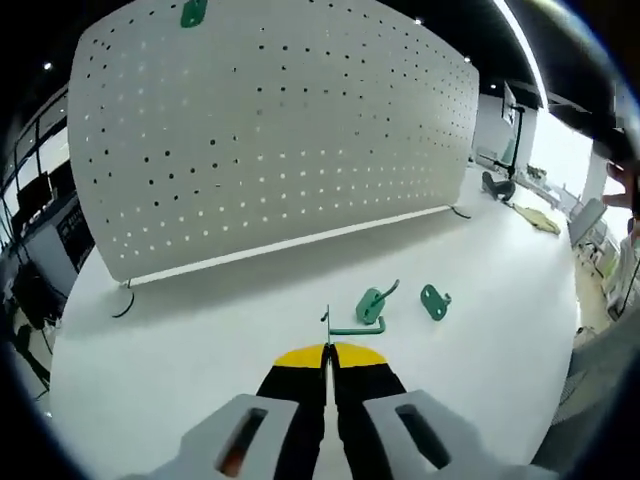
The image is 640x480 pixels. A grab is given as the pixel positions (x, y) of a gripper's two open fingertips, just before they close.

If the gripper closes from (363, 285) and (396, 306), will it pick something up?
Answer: Yes

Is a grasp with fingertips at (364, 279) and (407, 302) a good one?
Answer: Yes

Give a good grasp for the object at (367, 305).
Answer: [[342, 303], [405, 297]]

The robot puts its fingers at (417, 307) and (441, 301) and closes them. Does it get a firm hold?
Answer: Yes

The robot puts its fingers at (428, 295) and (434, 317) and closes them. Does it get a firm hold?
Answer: No

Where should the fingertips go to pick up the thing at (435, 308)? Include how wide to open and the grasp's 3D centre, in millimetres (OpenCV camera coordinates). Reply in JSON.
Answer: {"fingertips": [[411, 307], [446, 300]], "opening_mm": 51, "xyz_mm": [118, 66, 211]}

